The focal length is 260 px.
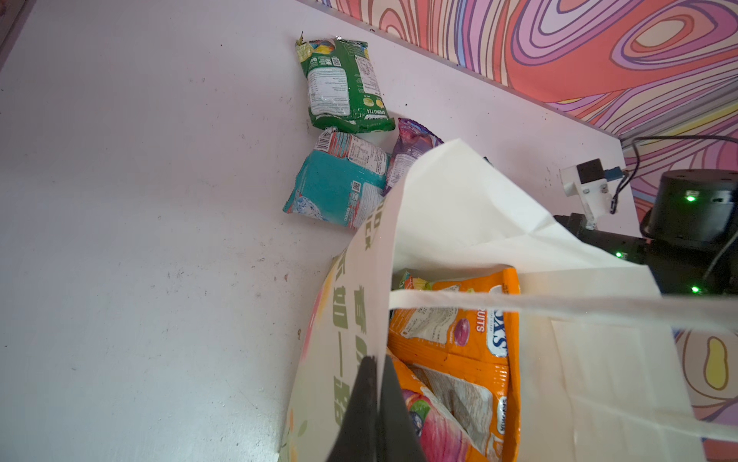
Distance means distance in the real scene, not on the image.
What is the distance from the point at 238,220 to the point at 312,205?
0.090 m

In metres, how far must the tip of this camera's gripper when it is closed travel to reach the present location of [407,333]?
0.175

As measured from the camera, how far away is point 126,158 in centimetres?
28.3

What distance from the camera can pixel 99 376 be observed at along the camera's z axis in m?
0.238

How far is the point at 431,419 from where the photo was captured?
186mm

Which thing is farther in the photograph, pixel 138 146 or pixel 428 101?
pixel 428 101

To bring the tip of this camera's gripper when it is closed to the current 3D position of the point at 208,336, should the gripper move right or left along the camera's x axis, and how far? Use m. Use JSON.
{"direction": "left", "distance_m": 0.172}

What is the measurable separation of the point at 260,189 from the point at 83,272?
0.180 meters

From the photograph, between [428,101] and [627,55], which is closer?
[428,101]

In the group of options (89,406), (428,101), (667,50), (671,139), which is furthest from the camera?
(671,139)

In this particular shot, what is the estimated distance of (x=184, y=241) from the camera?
28.5 centimetres

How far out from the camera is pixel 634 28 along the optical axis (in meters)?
0.470

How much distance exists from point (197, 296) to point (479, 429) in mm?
291

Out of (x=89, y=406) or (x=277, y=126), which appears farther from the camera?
(x=277, y=126)

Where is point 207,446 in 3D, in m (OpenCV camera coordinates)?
(-0.160, 0.202, 0.254)

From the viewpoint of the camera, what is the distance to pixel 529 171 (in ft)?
1.736

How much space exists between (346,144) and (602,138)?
717 millimetres

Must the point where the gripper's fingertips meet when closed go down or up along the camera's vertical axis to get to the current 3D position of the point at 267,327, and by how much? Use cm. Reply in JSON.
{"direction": "down", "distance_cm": 5.7}

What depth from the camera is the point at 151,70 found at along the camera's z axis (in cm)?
31.3

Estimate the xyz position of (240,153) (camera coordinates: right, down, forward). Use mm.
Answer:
(-165, -88, 329)

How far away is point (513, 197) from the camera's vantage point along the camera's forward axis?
14.3 centimetres

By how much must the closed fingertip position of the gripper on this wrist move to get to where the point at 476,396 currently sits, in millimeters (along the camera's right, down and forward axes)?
(82, 72, 105)

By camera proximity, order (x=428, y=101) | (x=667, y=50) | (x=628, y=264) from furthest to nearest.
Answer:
(x=667, y=50) > (x=428, y=101) > (x=628, y=264)

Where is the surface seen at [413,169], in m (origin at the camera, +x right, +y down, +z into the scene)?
(0.022, -0.027, 0.128)

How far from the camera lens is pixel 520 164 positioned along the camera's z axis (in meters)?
0.523

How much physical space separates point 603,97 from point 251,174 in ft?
2.602

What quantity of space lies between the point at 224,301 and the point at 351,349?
23.9 centimetres
